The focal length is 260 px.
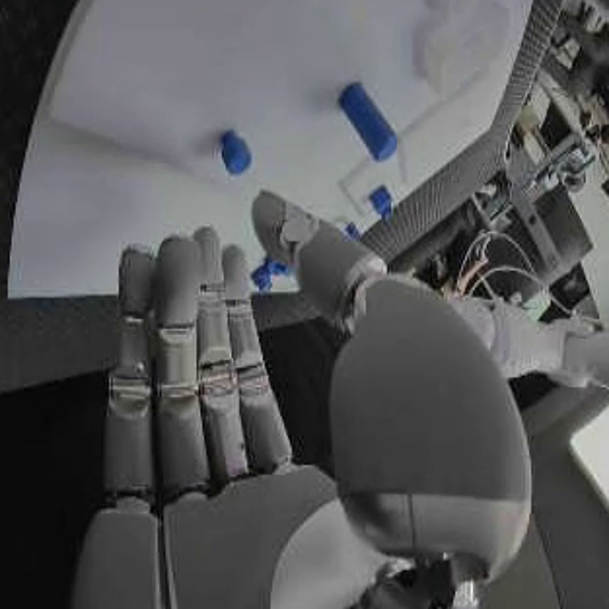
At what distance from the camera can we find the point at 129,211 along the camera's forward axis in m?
0.124

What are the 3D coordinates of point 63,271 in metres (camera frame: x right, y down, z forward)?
(-0.150, -0.018, 0.120)

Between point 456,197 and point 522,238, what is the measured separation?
73.8 centimetres

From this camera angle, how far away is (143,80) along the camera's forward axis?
73 mm

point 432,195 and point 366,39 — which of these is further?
point 432,195

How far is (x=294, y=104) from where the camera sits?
0.413ft

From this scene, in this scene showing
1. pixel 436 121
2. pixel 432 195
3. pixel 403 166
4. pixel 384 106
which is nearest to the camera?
pixel 384 106

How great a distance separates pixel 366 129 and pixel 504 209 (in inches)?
50.52

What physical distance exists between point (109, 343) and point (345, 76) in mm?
280

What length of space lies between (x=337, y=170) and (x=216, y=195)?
0.107 metres

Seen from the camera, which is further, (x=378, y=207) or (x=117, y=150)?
(x=378, y=207)

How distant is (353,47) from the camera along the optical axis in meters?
0.112

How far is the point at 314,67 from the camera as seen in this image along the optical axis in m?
0.112

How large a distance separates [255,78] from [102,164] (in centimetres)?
7.8

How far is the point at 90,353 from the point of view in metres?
0.214

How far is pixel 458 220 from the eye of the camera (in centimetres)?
122.0

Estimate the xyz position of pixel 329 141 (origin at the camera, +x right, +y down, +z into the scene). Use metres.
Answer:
(0.018, -0.093, 0.173)

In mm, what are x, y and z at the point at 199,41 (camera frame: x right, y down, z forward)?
(-39, -80, 75)

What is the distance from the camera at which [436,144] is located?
0.839 ft

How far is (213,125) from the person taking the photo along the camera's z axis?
10.8 cm

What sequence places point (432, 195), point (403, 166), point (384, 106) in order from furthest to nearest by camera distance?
point (432, 195), point (403, 166), point (384, 106)

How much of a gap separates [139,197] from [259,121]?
0.073 meters

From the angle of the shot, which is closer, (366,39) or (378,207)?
(366,39)
